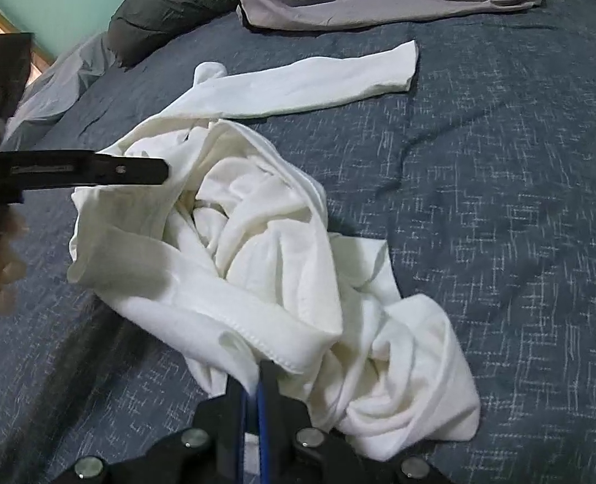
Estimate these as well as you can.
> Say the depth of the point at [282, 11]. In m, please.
0.427 metres
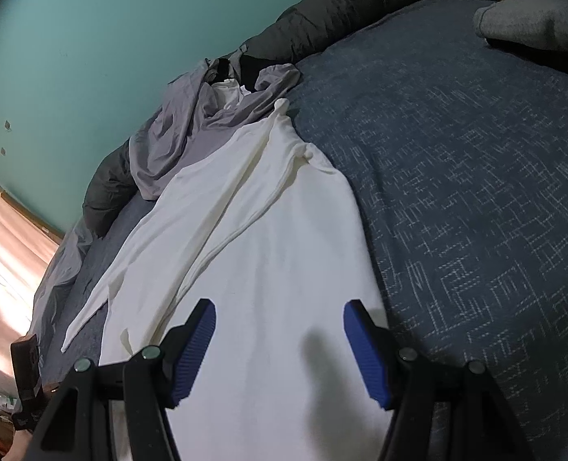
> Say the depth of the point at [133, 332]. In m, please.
0.267 metres
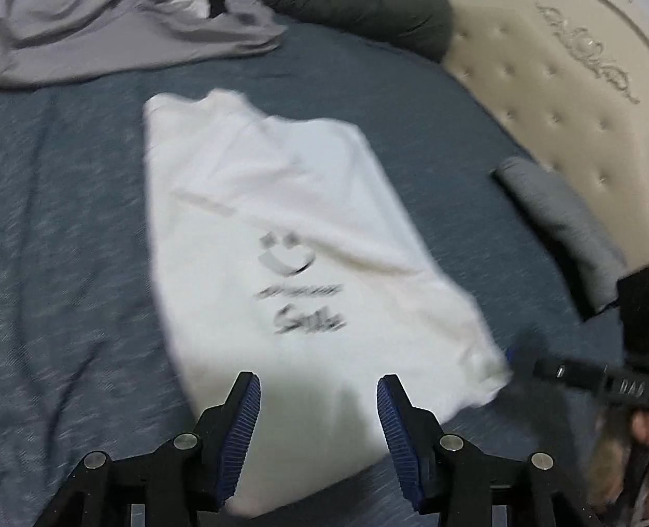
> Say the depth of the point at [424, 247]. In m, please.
0.288 metres
